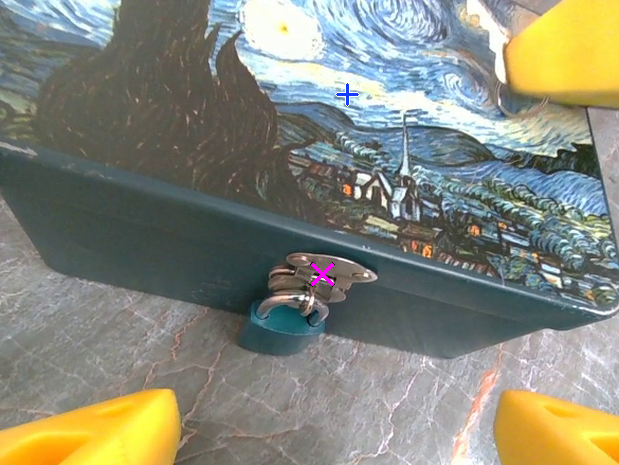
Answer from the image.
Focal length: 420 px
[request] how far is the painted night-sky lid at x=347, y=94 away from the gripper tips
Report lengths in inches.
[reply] ~3.1 inches.
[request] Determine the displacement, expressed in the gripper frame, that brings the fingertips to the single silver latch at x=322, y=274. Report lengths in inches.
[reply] 0.1 inches to the left, then 0.9 inches up, then 0.9 inches forward.
